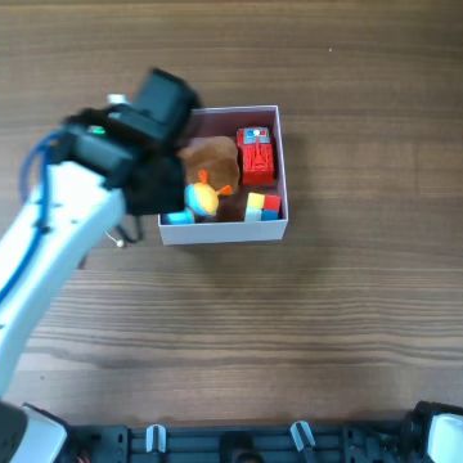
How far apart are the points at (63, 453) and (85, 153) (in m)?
0.40
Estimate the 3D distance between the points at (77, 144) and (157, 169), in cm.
7.5
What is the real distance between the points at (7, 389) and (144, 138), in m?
0.22
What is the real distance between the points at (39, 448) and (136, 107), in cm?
37.5
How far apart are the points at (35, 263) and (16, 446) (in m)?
0.16
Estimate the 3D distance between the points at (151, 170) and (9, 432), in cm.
23.6
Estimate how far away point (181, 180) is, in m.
0.69
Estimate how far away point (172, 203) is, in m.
0.66
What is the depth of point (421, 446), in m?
0.70
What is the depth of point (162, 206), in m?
0.66
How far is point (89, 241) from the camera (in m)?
0.48
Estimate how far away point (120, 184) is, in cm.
47.6
